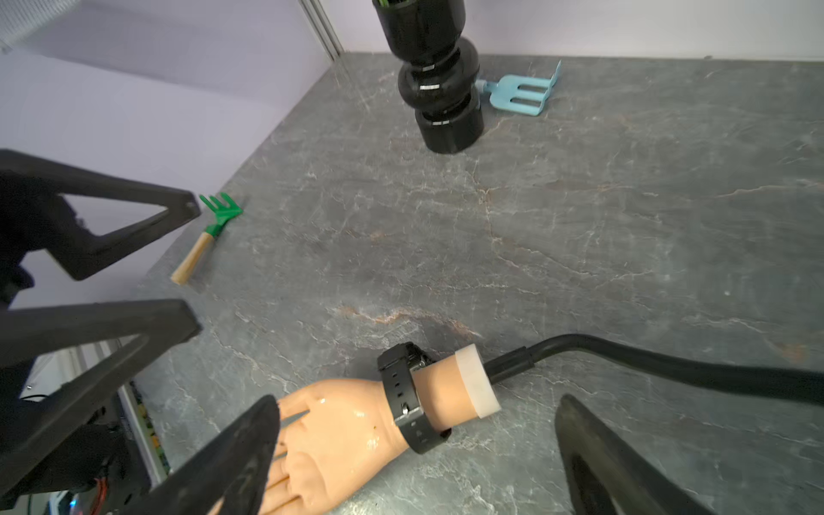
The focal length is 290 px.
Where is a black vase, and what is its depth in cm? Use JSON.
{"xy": [422, 25], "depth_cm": 29.6}
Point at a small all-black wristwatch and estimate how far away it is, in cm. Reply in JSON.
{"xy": [425, 435], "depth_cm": 19.6}
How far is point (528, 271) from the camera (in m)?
0.299
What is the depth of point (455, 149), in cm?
40.8
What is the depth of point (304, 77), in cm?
69.6
